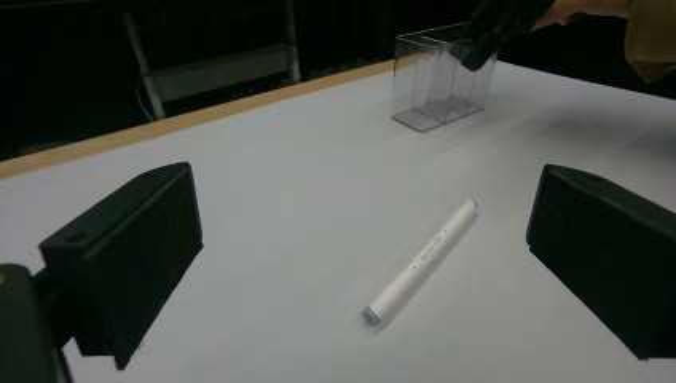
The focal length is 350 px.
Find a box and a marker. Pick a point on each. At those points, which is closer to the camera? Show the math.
Box: pixel (440, 91), depth: about 40.6 cm
Marker: pixel (381, 307), depth: about 21.4 cm
Comparison: 21.4 < 40.6
Closer to the camera: marker
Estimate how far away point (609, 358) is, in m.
0.19
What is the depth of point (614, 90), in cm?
51.1
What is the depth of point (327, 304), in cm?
23.0
